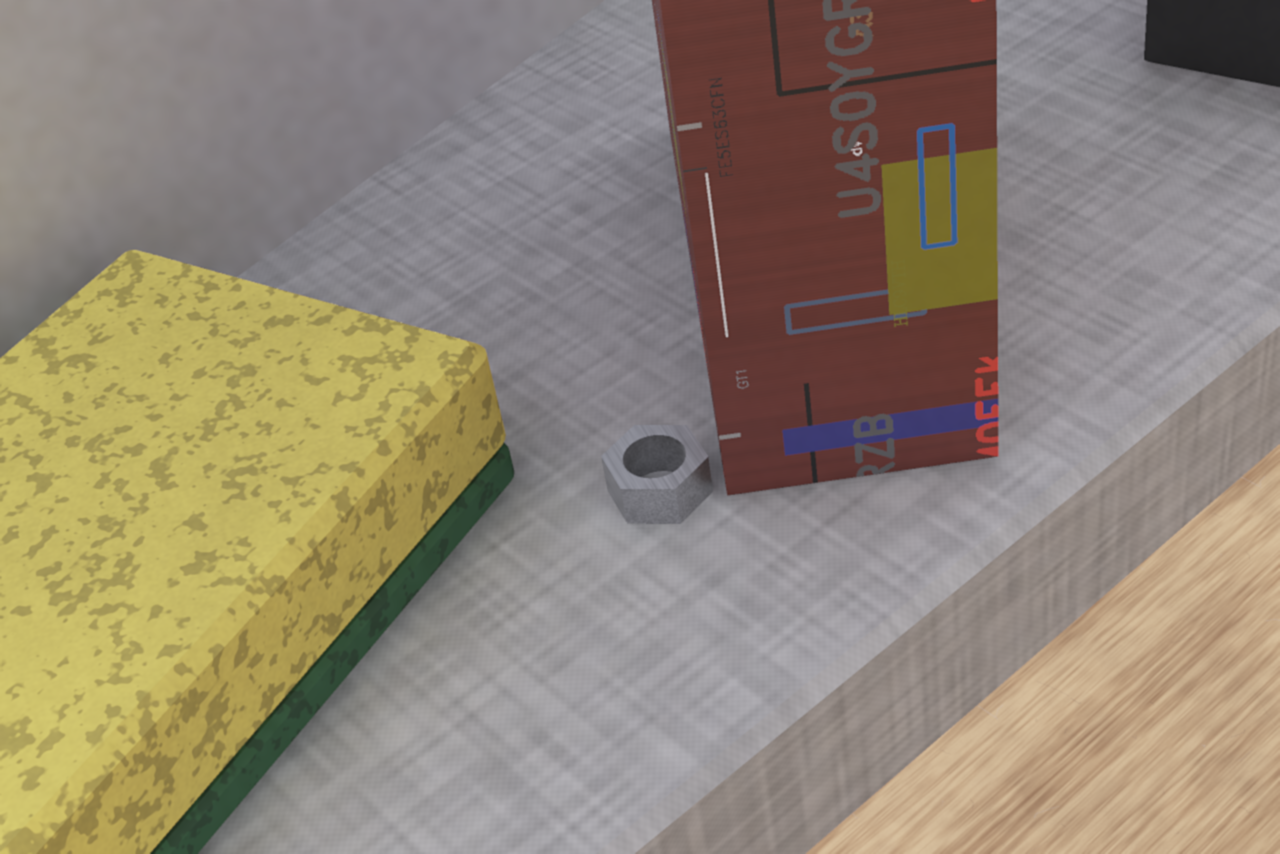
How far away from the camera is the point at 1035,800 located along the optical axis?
1303mm

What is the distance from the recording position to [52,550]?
0.228 meters

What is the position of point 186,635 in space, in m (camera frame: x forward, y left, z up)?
(0.214, 0.052, -0.024)

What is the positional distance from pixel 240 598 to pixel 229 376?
0.139 ft

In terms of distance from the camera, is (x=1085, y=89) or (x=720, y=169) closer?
(x=720, y=169)

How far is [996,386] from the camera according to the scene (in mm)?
245

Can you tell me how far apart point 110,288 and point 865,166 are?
0.373 ft

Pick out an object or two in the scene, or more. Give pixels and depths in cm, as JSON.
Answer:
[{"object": "nut", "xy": [651, 457], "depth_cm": 25.9}]

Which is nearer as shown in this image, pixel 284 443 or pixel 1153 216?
pixel 284 443

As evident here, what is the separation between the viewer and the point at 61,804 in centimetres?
19.9

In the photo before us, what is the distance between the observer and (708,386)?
274 mm

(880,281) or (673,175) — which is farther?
(673,175)

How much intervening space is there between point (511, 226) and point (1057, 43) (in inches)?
4.08

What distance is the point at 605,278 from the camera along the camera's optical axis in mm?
297

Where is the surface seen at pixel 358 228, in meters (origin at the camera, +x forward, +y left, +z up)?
(0.317, 0.048, 0.034)

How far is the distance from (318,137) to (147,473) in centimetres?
9.6

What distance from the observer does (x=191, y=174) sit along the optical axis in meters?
0.295

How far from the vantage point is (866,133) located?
0.219 metres
